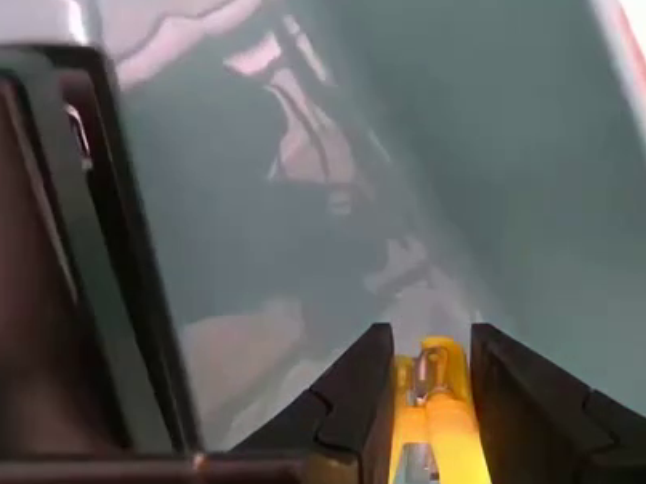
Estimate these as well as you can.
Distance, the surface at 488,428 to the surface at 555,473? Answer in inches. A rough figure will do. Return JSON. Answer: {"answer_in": 1}
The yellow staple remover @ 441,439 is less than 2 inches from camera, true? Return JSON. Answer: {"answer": false}
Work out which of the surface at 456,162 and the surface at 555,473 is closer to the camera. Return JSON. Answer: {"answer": "surface at 555,473"}
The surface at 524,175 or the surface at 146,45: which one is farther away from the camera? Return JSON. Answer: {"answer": "surface at 524,175"}
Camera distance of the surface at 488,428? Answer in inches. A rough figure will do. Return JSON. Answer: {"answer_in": 3}
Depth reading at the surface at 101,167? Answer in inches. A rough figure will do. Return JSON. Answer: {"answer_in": 4}
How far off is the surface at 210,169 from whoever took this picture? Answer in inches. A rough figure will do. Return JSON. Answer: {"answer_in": 5}
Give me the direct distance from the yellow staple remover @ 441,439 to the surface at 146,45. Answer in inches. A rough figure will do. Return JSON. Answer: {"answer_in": 4}
